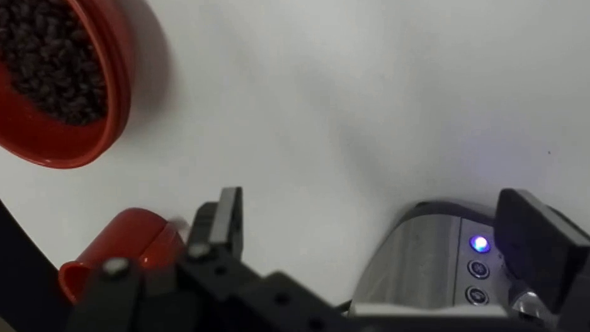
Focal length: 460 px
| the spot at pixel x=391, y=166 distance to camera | 12.7 inches. |
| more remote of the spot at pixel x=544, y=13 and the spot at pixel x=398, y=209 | The spot at pixel x=398, y=209. |
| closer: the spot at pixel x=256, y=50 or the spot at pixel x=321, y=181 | The spot at pixel x=256, y=50. |
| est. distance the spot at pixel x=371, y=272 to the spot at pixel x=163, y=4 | 9.3 inches. |
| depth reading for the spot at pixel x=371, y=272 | 13.1 inches. |
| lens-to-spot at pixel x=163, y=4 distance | 12.2 inches. |
